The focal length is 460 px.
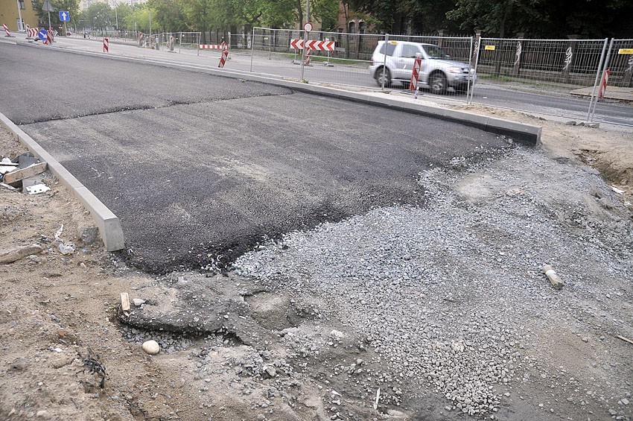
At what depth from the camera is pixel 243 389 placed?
3.21m

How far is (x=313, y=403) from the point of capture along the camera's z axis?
126 inches

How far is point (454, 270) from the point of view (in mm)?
4883

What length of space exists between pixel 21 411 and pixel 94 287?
1661 millimetres

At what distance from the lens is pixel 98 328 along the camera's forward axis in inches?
142

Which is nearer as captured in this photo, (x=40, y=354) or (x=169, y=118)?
(x=40, y=354)

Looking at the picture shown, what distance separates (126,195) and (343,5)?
1713 inches

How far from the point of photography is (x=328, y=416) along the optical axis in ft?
10.3

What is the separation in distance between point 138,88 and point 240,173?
27.5 feet

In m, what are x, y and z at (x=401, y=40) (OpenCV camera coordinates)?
(3.25, -6.53, 17.59)

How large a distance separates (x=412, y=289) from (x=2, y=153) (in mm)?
7010

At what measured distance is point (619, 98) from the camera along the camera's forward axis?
54.7 ft

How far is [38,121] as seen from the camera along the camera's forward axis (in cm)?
930

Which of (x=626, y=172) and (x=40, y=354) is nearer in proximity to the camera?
(x=40, y=354)

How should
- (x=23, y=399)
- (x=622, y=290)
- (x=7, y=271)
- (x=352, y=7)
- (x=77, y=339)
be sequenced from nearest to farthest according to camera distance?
(x=23, y=399)
(x=77, y=339)
(x=7, y=271)
(x=622, y=290)
(x=352, y=7)

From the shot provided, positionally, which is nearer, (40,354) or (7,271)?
(40,354)

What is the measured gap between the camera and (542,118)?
12828mm

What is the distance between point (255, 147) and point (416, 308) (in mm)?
4908

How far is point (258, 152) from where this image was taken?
7914 mm

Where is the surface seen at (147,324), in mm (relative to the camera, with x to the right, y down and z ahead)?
(-1376, 929, 3730)

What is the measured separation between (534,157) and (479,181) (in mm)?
2182

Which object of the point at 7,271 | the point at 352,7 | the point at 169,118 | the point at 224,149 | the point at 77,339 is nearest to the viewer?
the point at 77,339

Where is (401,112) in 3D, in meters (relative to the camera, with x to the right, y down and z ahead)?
(2.21, -2.55, 11.86)
